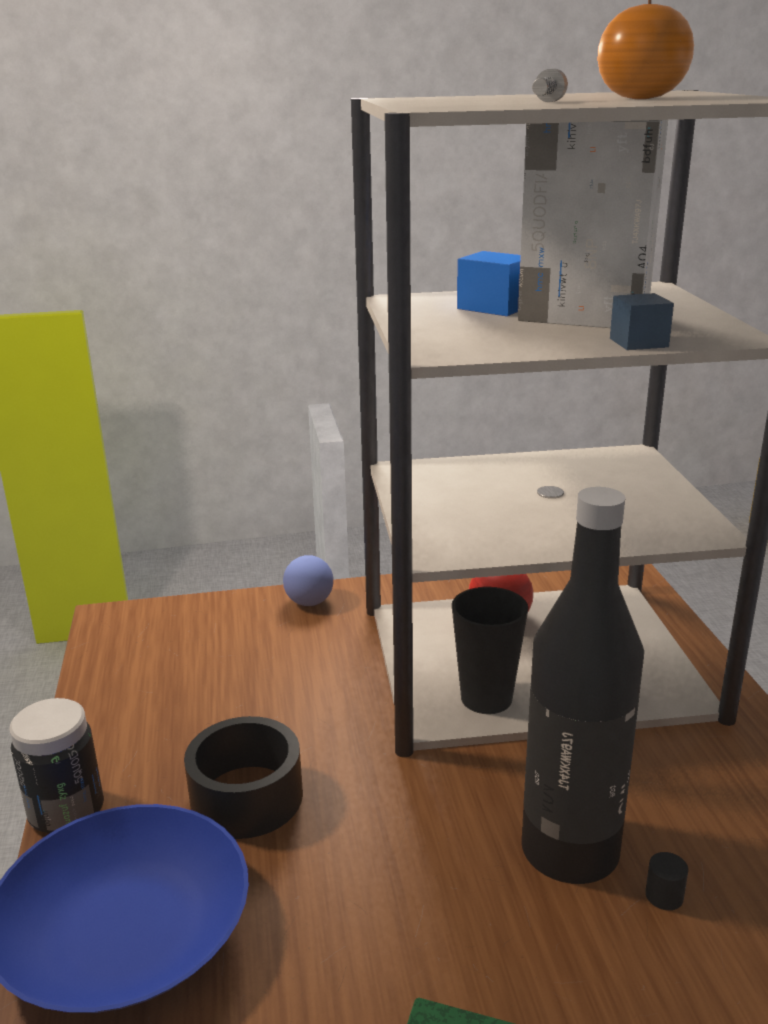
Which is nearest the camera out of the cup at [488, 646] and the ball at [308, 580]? The cup.
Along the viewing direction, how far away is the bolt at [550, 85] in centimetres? About 69.1 centimetres.
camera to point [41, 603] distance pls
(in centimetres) About 265.0 centimetres.
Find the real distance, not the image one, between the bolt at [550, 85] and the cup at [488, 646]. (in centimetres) About 45.4 centimetres.
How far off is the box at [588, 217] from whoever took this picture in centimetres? About 75.6 centimetres.
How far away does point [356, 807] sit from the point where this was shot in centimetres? About 78.8 centimetres.
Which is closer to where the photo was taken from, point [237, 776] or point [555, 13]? Point [237, 776].
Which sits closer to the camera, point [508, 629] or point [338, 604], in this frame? Point [508, 629].
